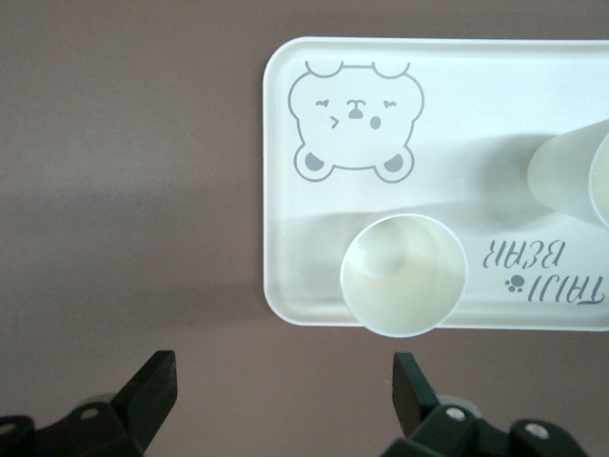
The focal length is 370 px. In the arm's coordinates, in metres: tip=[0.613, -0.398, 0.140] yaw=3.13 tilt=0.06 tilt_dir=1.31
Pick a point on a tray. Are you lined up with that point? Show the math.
Tray: at (430, 128)
Where the gripper would land: (298, 281)
Offset right in the picture ≈ 0.105 m
Offset up in the picture ≈ 0.121 m
Picture right, in the arm's axes = (cos(yaw), sin(yaw)) = (cos(3.13), sin(3.13)) = (-1.000, 0.012)
Picture up, in the arm's axes = (-sin(yaw), cos(yaw)) = (-0.012, -1.000)
Move = offset right · picture right + offset up · picture up = 0.105 · (-1.000, 0.012) + 0.121 · (-0.012, -1.000) = (-0.106, -0.120) m
Target = tip + move = (0.613, -0.398) + (-0.106, -0.120) = (0.507, -0.518) m
Length of the move = √((-0.106)² + (-0.120)²) = 0.160 m
Lined up (within 0.02 m)? 0.160 ≥ 0.02, so no
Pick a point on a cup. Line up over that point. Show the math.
Cup: at (404, 264)
Where the gripper would land: (298, 281)
Offset right in the picture ≈ 0.088 m
Offset up in the picture ≈ 0.013 m
Picture right, in the arm's axes = (cos(yaw), sin(yaw)) = (cos(3.13), sin(3.13)) = (-1.000, 0.012)
Picture up, in the arm's axes = (-sin(yaw), cos(yaw)) = (-0.012, -1.000)
Move = offset right · picture right + offset up · picture up = 0.088 · (-1.000, 0.012) + 0.013 · (-0.012, -1.000) = (-0.088, -0.012) m
Target = tip + move = (0.613, -0.398) + (-0.088, -0.012) = (0.525, -0.410) m
Length of the move = √((-0.088)² + (-0.012)²) = 0.089 m
Lined up before the move (within 0.02 m)? 0.089 ≥ 0.02, so no
